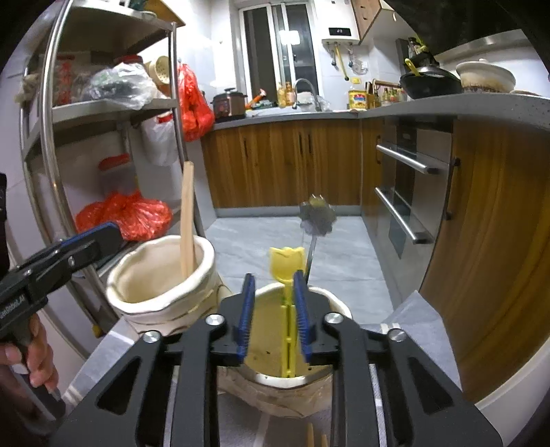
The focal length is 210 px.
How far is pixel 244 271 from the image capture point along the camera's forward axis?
1.141 metres

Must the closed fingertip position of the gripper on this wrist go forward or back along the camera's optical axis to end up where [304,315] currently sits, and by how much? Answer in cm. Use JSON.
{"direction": "back", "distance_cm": 4.4}

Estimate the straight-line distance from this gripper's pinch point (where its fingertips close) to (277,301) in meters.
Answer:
0.028

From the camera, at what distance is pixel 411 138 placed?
0.556m

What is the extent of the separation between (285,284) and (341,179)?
57.55 inches

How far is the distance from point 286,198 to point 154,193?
3.151ft

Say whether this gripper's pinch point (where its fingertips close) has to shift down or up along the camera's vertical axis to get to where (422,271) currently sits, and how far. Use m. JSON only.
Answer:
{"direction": "down", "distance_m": 0.098}

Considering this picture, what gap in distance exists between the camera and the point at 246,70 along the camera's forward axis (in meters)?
1.748

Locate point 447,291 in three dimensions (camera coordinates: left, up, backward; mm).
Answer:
(-417, -155, -372)

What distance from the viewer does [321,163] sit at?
1.444 m

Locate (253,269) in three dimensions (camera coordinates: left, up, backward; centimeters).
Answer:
(12.1, -23.1, -114.8)

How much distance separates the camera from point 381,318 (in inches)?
29.73

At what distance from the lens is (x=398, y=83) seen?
125.1cm

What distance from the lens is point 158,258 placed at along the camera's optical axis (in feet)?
0.509

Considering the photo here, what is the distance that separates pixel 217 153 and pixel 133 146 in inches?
29.98

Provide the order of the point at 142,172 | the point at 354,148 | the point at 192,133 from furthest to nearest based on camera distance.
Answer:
the point at 354,148 > the point at 192,133 > the point at 142,172

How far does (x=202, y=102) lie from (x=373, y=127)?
3.572 ft

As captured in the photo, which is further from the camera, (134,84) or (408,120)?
(408,120)

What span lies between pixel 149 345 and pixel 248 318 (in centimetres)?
4.4

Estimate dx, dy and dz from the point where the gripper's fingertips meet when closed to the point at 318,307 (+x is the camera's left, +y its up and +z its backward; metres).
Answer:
(-0.019, 0.000, 0.037)

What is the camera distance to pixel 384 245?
3.129 ft

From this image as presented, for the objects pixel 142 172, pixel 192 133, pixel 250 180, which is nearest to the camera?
pixel 142 172

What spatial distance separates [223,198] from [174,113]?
41.57 inches

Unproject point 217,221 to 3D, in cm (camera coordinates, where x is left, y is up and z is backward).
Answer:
(49.2, 5.2, -175.2)

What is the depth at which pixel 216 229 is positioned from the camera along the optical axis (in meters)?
1.641

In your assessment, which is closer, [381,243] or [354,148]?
[381,243]

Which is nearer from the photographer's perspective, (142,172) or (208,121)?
(142,172)
